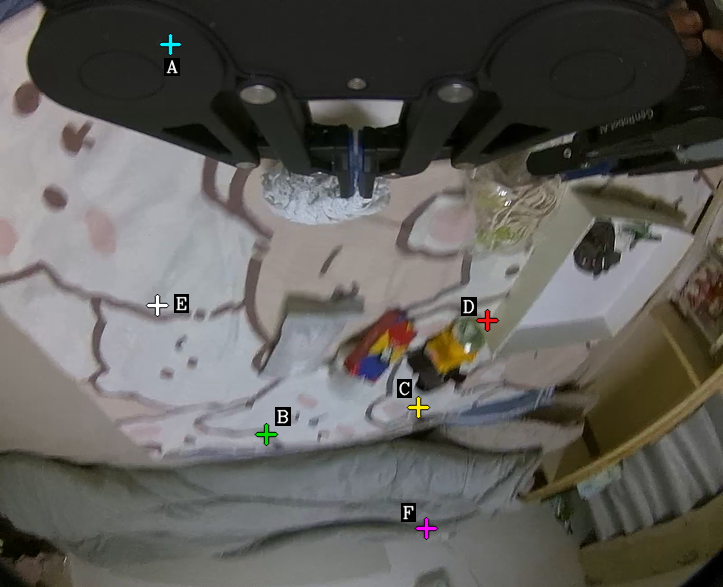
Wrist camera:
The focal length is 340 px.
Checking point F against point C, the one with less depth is point C.
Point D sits 46.8 cm from the camera.
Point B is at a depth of 54.8 cm.
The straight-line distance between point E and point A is 30.9 cm.
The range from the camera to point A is 3.9 cm.
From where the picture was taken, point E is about 29.2 cm away.
